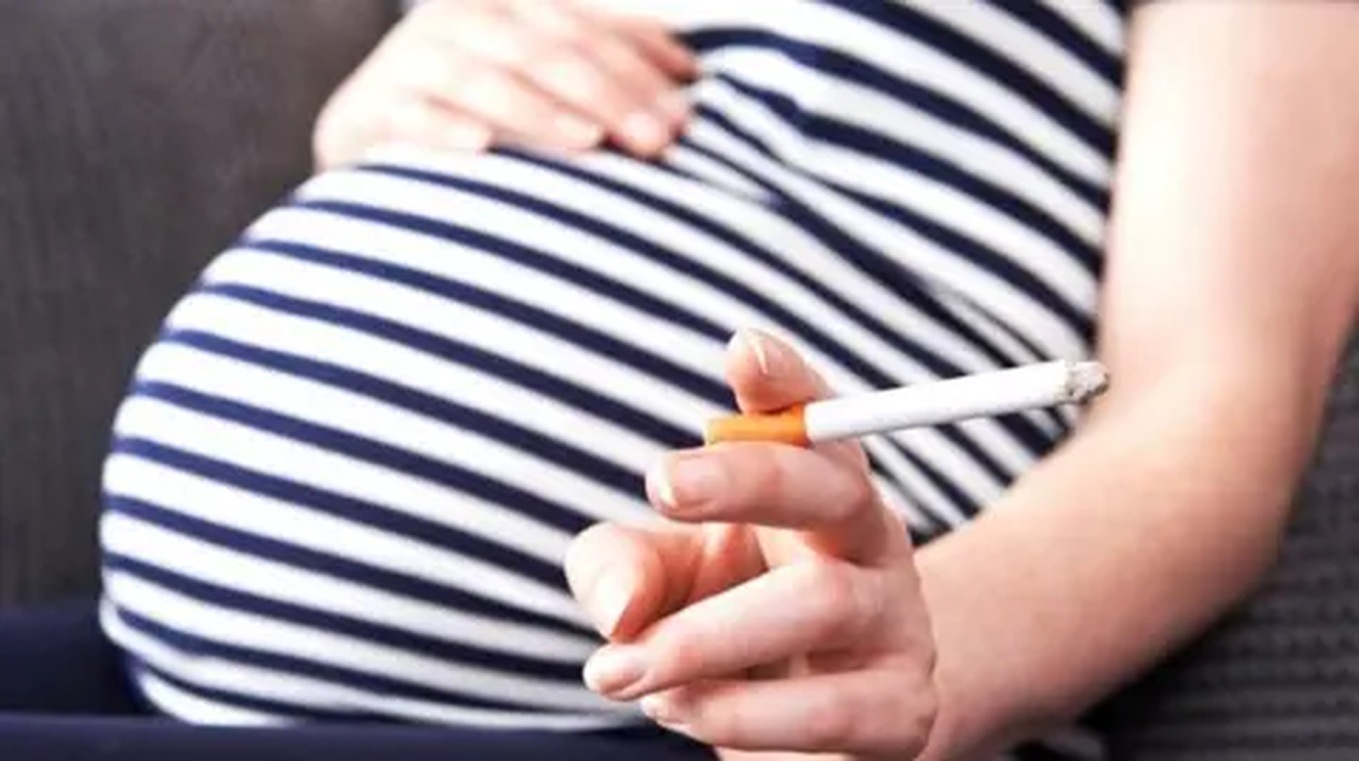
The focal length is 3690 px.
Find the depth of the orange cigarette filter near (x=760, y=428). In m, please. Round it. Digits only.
0.73
